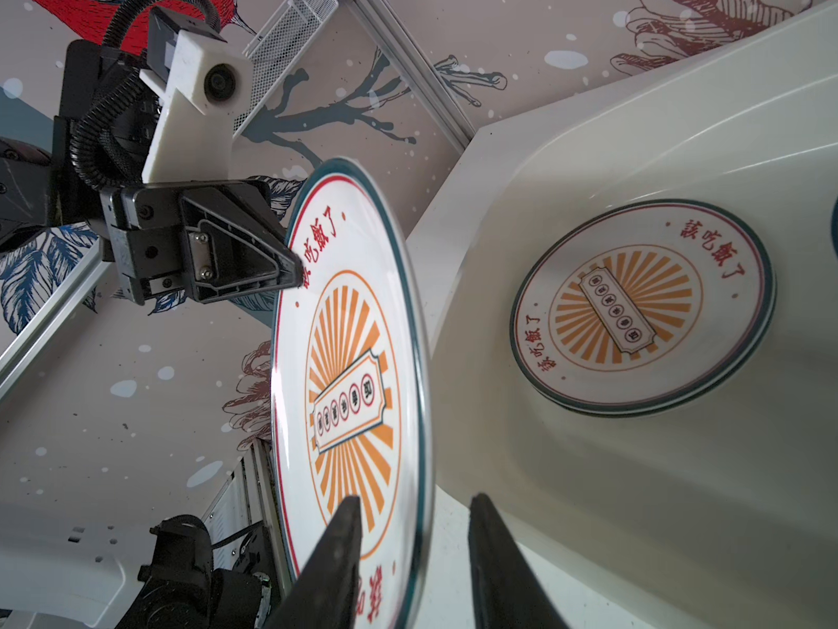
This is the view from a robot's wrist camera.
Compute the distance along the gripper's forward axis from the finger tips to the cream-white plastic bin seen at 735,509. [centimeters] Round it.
I'd say 6 centimeters.

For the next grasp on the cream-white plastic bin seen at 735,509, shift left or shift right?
Right, judging by the image.

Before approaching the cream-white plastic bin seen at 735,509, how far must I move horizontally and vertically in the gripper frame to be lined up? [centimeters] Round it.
It's 18 centimeters right and 9 centimeters down.

